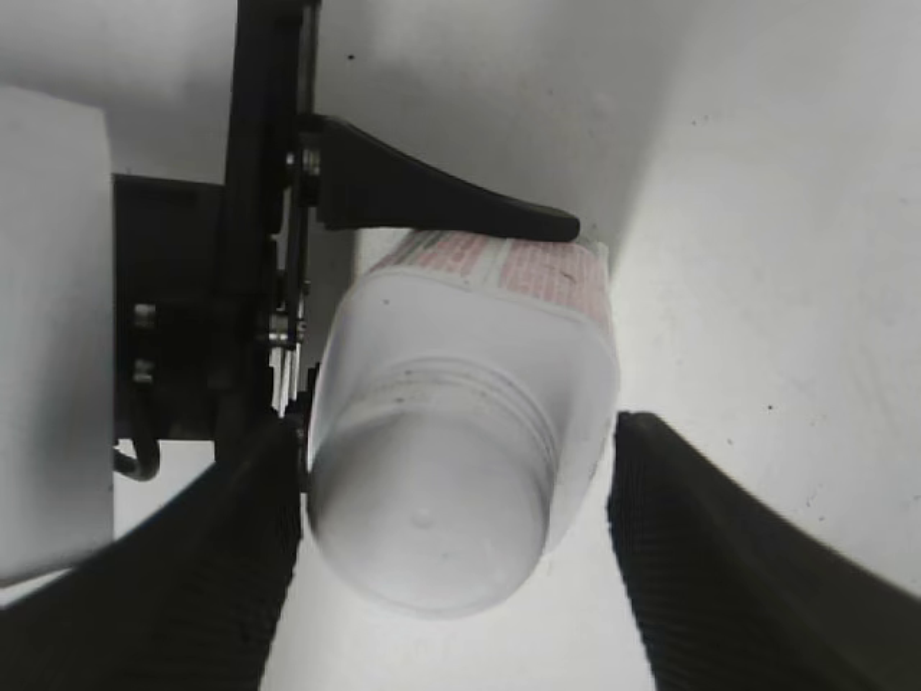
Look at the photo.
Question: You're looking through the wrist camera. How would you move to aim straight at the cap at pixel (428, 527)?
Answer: Left by 0.2 in, then down by 0.1 in

